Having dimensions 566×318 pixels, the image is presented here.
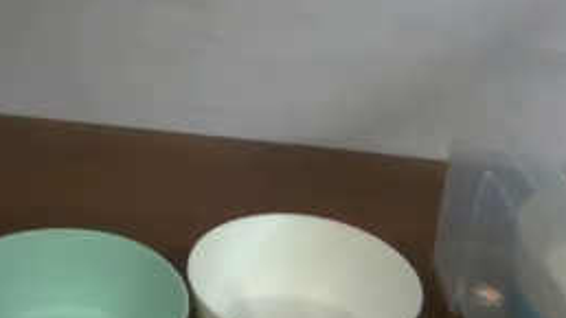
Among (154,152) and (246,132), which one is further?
(246,132)

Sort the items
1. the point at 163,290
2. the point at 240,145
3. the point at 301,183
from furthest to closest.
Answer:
the point at 240,145, the point at 301,183, the point at 163,290

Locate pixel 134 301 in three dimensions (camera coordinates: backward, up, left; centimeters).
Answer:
(-36.1, -7.4, 7.7)

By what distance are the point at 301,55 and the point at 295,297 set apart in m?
0.253

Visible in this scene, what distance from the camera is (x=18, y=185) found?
506mm

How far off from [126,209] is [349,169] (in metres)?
0.196

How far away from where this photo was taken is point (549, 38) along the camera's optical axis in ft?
1.965

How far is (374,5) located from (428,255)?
8.38 inches

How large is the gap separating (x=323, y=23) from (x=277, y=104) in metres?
0.076

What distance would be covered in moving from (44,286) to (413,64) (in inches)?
14.31

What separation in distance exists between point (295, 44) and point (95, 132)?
181mm

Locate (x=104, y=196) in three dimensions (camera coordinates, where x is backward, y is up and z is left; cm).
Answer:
(-50.4, -2.7, 12.8)

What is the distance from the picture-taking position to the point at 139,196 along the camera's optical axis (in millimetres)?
510

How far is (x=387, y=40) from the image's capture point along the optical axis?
0.597m

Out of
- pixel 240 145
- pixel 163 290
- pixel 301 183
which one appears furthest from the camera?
pixel 240 145

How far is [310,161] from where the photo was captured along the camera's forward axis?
601 millimetres

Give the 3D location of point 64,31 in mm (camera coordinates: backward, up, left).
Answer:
(-589, 103, 179)

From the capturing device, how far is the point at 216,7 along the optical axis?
584 mm

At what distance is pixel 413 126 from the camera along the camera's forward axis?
62.6 cm

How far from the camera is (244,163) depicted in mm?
582

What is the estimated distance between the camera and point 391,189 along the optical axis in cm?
57.0

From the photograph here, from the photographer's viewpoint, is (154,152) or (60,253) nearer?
(60,253)

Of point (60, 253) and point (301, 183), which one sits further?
point (301, 183)
